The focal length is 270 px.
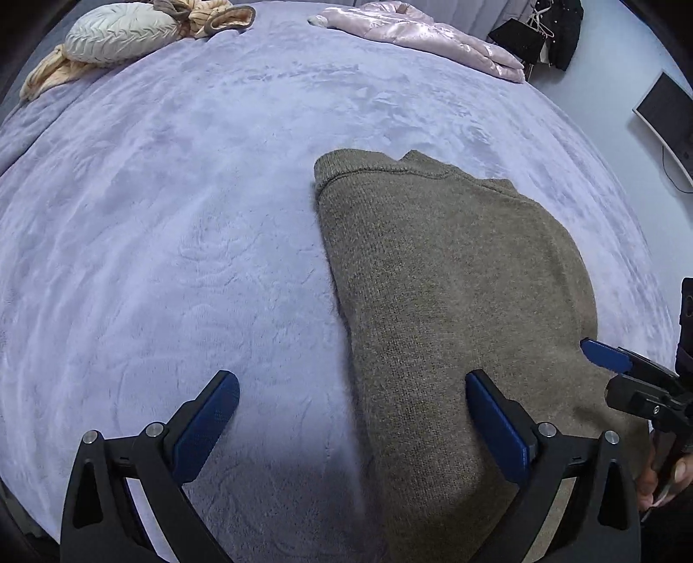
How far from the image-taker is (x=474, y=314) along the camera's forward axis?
11.1cm

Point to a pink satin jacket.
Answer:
(425,34)

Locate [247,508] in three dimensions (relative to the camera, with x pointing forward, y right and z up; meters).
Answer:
(0.082, -0.044, -0.093)

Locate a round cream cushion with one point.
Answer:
(121, 39)

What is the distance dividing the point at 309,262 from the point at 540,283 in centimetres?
13.9

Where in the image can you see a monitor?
[667,121]

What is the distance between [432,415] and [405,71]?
0.46 meters

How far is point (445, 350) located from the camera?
95mm

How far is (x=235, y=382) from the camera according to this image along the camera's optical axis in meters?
0.10

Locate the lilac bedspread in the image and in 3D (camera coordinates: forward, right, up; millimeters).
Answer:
(173, 216), at (139, -112, 50)

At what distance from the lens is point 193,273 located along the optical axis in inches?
4.90

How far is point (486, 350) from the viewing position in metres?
0.10

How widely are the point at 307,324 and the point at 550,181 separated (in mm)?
366

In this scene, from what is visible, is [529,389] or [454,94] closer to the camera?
[529,389]

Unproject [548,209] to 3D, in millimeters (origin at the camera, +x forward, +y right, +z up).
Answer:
(228, 227, 97)

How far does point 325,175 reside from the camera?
0.460 ft

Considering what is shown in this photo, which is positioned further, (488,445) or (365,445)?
(365,445)

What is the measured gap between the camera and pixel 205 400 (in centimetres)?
8.2

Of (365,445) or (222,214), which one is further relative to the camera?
(222,214)

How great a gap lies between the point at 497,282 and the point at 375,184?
3.25 inches

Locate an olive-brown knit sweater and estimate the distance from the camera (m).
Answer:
(446, 282), 0.110 m

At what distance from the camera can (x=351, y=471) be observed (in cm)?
9.9
